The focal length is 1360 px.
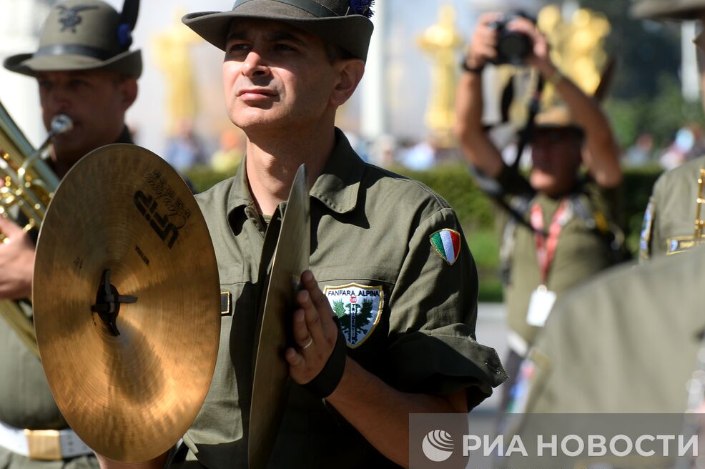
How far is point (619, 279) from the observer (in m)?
1.64

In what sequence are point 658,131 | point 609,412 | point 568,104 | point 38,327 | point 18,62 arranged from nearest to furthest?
point 609,412 < point 38,327 < point 18,62 < point 568,104 < point 658,131

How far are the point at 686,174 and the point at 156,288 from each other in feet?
5.16

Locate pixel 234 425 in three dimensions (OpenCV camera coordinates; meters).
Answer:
(-0.25, 0.40, 2.85)

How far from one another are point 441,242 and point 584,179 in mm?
3600

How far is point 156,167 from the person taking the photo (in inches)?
112

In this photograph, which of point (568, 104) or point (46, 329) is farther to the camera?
point (568, 104)

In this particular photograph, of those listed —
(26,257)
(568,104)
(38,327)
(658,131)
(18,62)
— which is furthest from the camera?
(658,131)

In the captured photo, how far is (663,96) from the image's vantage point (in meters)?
70.8

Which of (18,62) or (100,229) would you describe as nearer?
(100,229)

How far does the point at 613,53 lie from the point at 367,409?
4908mm

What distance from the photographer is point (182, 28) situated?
43784 mm

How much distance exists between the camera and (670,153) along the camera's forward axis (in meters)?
31.0

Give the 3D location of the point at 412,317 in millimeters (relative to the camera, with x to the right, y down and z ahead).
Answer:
(123, 172, 2801)

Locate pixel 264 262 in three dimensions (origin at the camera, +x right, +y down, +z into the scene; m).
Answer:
(-0.18, 0.06, 2.84)

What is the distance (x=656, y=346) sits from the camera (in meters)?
1.56

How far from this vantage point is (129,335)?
2814 millimetres

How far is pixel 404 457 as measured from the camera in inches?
108

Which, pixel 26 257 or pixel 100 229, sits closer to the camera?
pixel 100 229

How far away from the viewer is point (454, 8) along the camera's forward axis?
62.1 meters

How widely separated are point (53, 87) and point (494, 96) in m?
43.1

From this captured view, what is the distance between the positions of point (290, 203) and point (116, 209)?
0.53m

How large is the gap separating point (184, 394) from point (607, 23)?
2085 inches
